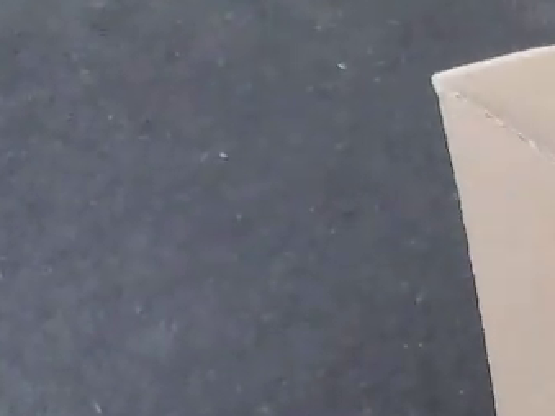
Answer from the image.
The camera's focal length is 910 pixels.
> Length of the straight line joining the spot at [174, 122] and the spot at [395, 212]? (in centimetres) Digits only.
8.7
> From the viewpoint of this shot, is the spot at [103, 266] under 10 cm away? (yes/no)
no
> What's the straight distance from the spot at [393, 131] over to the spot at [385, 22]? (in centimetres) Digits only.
5.2
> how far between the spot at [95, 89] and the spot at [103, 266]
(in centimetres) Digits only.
7.1
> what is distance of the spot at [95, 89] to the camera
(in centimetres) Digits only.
33.1
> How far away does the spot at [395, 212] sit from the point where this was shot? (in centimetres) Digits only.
32.5
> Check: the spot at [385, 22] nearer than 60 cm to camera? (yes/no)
yes
